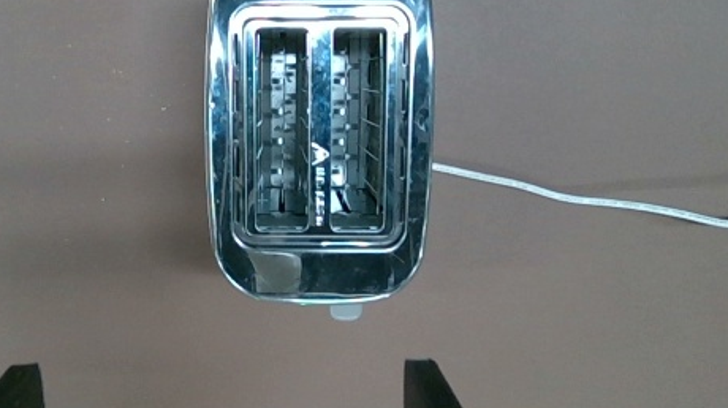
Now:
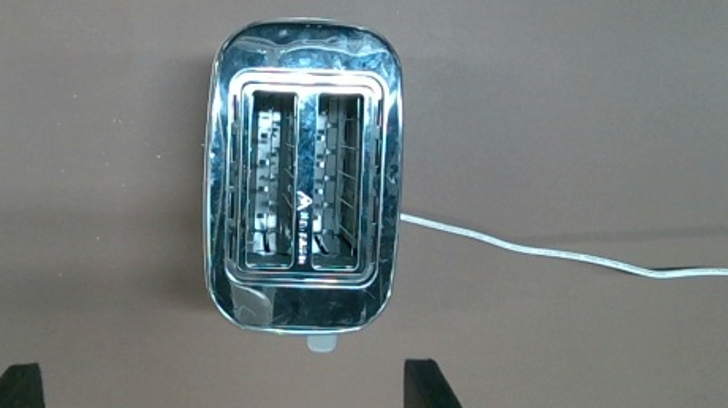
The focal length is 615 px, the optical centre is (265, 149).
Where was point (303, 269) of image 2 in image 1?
[320, 232]
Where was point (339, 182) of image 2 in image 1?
[363, 131]
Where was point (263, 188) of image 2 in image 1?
[277, 141]
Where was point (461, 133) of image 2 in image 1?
[501, 71]
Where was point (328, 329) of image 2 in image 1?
[352, 297]
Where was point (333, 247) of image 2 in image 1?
[357, 204]
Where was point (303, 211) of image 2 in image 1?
[318, 166]
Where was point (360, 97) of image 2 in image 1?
[382, 31]
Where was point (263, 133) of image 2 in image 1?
[276, 78]
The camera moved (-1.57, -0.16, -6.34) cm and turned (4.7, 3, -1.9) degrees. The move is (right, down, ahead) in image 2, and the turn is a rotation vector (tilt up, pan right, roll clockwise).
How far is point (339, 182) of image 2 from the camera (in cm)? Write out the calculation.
In image 1: (363, 131)
Lens distortion: small
Without the rotation = (363, 131) rotated by (-4.7, -3, 1.9) degrees = (330, 184)
Shift in x = 330 − 339 = -9 px, too small to triangulate
Estimated depth ≈ 53.5 cm
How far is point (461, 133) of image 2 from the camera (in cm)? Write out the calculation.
In image 1: (501, 71)
Lens distortion: small
Without the rotation = (501, 71) rotated by (-4.7, -3, 1.9) degrees = (465, 130)
Shift in x = 465 − 461 = 4 px, too small to triangulate
Estimated depth ≈ 66.5 cm
